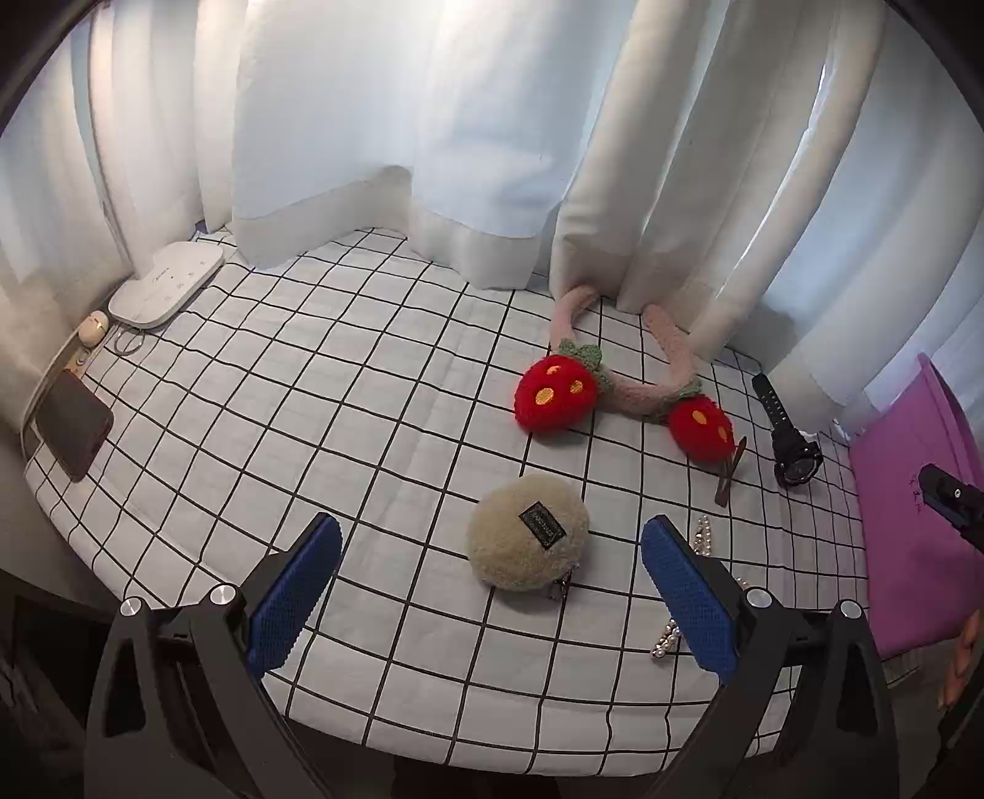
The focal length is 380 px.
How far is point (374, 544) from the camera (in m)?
0.22
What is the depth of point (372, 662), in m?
0.18
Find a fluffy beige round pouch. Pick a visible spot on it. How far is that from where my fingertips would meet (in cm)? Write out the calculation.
Where the fingertips would meet: pixel (491, 510), depth ≈ 13.1 cm
Fluffy beige round pouch: pixel (527, 531), depth ≈ 20.1 cm
Forward = object depth - fingertip depth = 20.1 - 13.1 = 7.0 cm
Right of the fingertips ≈ 2.0 cm
Down from the fingertips ≈ 3.1 cm
Total distance = sqrt(forward^2 + right^2 + down^2) = sqrt(7.0^2 + 2.0^2 + 3.1^2) = 7.9 cm
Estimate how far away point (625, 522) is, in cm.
25.8
